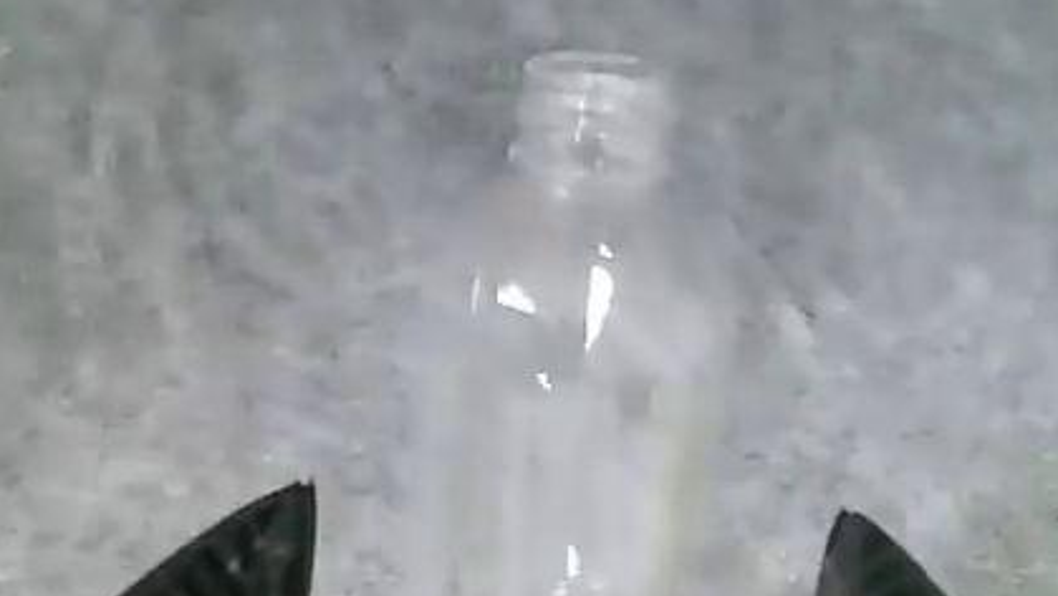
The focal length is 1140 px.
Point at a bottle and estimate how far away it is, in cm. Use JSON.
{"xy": [569, 407], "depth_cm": 17.9}
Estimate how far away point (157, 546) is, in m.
0.183
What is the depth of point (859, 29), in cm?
16.0
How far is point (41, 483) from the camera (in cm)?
17.8
